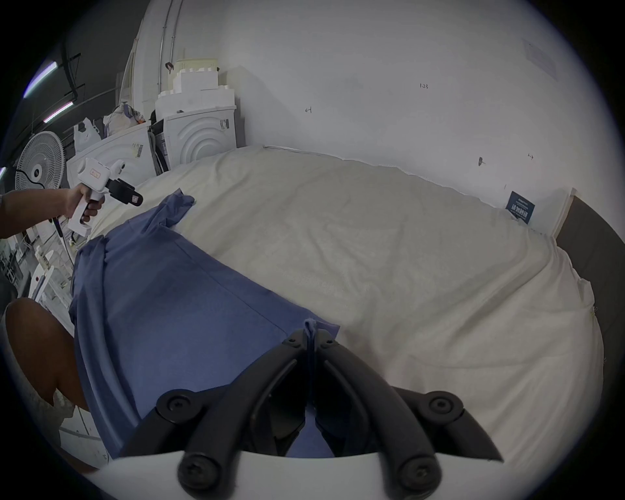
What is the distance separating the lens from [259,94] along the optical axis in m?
0.99

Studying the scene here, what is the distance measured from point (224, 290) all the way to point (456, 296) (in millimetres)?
306

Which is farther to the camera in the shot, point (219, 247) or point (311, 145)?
point (311, 145)

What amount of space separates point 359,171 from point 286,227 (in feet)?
1.53

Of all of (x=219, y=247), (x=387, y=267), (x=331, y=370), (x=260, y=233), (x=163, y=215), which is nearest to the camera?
(x=331, y=370)

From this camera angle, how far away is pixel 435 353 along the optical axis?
14.3cm

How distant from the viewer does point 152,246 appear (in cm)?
25.6

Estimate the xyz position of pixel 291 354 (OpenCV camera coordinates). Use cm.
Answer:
(-1.0, 4.7, 7.4)

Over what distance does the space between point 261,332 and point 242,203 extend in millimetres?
301

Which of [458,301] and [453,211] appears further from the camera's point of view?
[453,211]

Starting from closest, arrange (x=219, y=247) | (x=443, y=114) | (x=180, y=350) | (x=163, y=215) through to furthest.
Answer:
(x=180, y=350), (x=219, y=247), (x=163, y=215), (x=443, y=114)

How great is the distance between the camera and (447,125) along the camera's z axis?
572 mm

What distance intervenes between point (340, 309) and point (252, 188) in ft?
1.29

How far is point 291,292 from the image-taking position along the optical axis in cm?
21.1

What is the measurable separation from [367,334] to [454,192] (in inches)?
29.32

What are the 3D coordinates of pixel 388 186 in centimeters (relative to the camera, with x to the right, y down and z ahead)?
(23.3, -19.7, 52.0)

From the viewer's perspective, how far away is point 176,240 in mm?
272

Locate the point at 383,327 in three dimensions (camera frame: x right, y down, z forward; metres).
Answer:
(0.075, 0.082, 0.174)

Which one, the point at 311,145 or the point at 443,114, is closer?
the point at 443,114

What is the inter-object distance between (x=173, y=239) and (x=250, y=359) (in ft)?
0.86

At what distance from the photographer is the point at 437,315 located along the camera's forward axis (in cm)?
17.8

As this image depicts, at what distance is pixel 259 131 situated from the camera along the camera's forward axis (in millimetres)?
1183

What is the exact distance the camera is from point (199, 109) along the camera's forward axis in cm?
83.3
